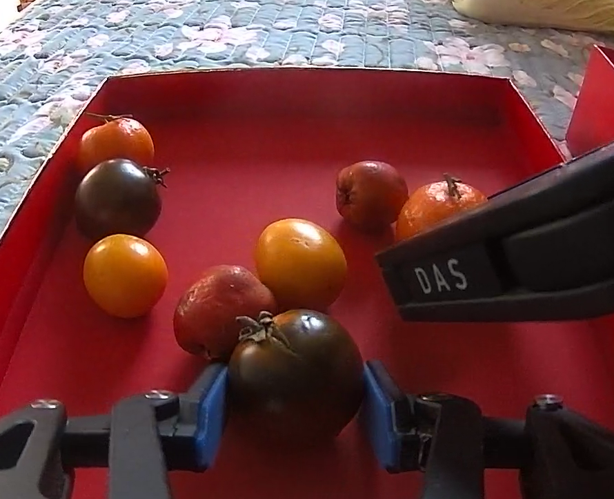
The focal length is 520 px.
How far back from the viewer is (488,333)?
0.19 metres

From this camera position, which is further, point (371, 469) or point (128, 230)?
point (128, 230)

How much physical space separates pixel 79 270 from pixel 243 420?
0.11 metres

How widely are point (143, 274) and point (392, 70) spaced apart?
0.598 feet

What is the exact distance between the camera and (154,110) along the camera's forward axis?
0.932 ft

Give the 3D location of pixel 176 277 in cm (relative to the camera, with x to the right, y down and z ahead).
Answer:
(-5.3, 1.1, 20.5)

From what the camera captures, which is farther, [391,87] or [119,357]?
[391,87]

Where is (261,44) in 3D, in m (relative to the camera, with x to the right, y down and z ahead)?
(-0.036, -0.161, 0.381)

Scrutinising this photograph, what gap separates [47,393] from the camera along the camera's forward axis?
163 mm

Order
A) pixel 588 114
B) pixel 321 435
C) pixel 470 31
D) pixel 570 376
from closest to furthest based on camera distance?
pixel 321 435 → pixel 570 376 → pixel 588 114 → pixel 470 31

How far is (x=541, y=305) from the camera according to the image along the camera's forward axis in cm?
7.4

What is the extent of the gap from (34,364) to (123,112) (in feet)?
0.55

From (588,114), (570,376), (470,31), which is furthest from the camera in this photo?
(470,31)

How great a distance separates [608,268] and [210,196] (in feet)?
0.66

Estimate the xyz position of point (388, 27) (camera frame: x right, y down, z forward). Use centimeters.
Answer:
(7.1, -19.1, 41.4)

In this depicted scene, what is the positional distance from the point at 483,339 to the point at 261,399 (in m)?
0.10

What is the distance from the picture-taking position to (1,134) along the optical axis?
289mm

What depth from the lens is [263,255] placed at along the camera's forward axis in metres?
0.19

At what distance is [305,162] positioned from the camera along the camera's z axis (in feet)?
0.85

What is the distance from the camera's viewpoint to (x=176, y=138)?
0.900 ft

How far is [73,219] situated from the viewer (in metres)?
0.23

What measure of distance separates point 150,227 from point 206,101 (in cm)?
10.1

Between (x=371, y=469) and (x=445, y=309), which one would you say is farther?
(x=371, y=469)
